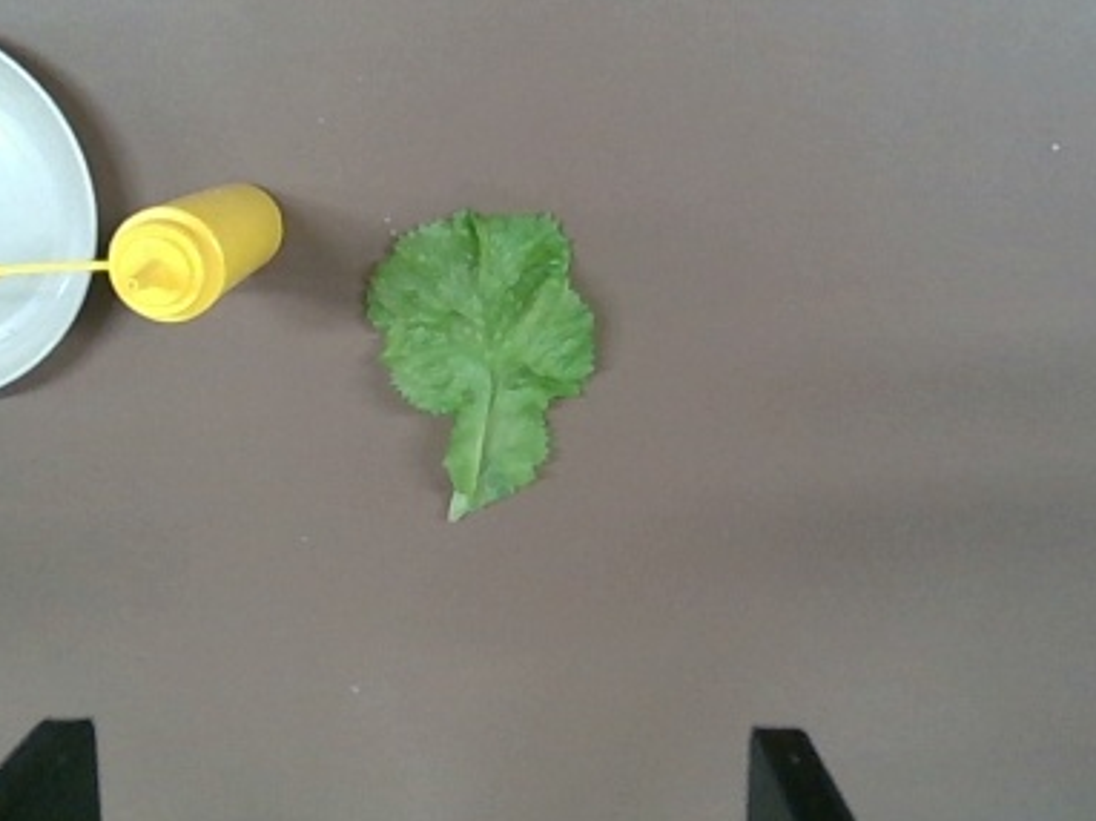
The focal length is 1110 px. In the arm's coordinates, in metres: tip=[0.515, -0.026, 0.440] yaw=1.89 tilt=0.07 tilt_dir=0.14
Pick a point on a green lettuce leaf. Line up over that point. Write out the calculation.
Green lettuce leaf: at (486, 322)
Spot straight below the gripper: (487, 311)
Error right in the image ≈ 0.000 m
Error up in the image ≈ -0.006 m
Image right, in the arm's axes = (cos(yaw), sin(yaw)) = (cos(1.89), sin(1.89)) = (-0.314, 0.949)
Image up, in the arm's axes = (-sin(yaw), cos(yaw)) = (-0.949, -0.314)
Move = error right * image right + error up * image up = 0.000 * (-0.314, 0.949) + (-0.006) * (-0.949, -0.314) = (0.006, 0.002) m
New position = tip + move = (0.515, -0.026) + (0.006, 0.002) = (0.521, -0.024) m
Distance to move = sqrt(0.006^2 + 0.002^2) = 0.006 m
Already lined up (within 0.02 m)? 0.006 < 0.02, so yes
